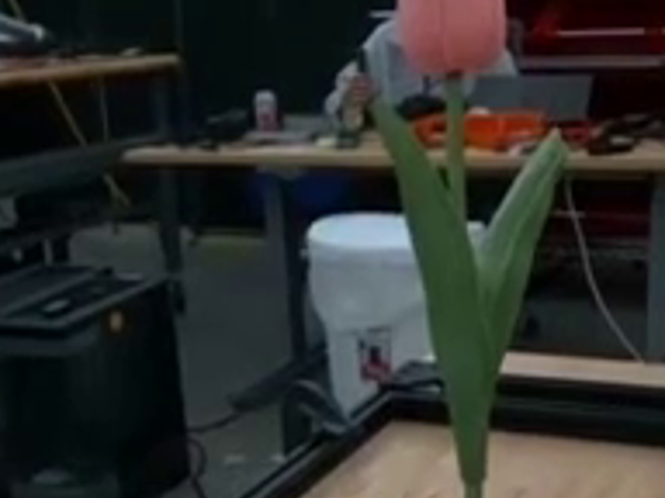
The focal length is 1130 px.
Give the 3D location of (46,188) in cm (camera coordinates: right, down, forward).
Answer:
(-91.6, -18.4, 376.7)

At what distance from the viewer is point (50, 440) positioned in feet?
8.39

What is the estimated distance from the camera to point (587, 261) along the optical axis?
3.38 m

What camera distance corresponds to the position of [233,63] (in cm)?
409.2

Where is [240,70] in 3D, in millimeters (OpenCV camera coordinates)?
(-313, -614, 4078)

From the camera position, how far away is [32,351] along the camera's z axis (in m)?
2.47

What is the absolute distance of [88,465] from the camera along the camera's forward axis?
256.0 centimetres

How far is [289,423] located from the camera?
2.761ft

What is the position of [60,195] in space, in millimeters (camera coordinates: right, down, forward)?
(-901, -168, 3887)

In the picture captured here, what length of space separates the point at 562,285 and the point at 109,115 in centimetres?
164.0

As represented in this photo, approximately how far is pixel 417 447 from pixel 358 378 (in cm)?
201.7

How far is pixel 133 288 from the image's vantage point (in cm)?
271.5

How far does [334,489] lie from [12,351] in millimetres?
1881

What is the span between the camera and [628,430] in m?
0.78

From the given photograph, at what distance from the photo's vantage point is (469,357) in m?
0.28
